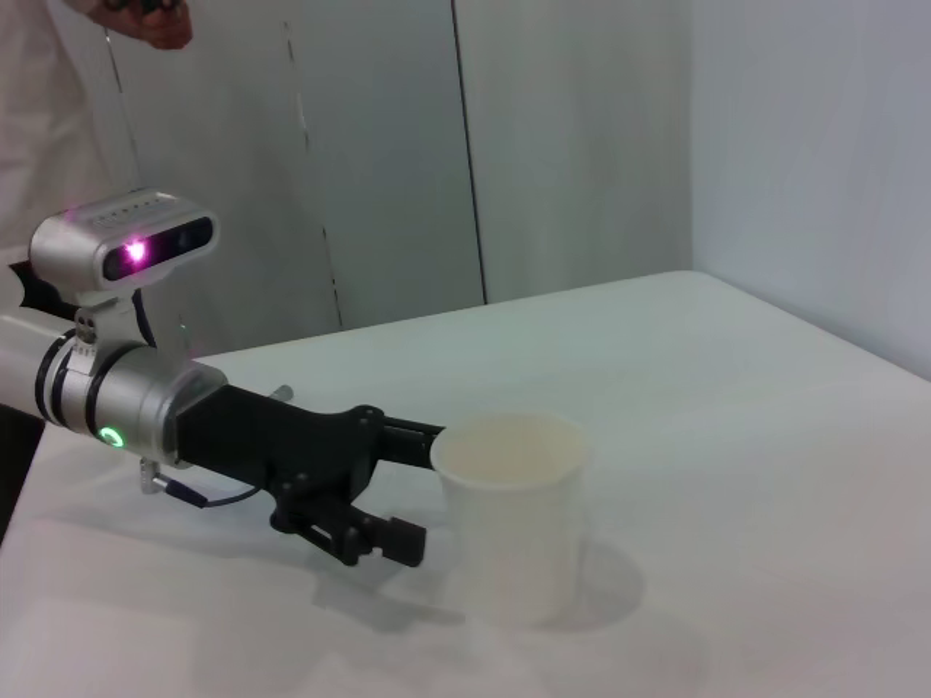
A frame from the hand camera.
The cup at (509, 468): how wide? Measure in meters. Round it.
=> Roughly 0.06 m.
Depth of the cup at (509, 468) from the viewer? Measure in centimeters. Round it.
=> Roughly 43 cm.
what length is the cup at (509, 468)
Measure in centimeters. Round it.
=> Roughly 10 cm.
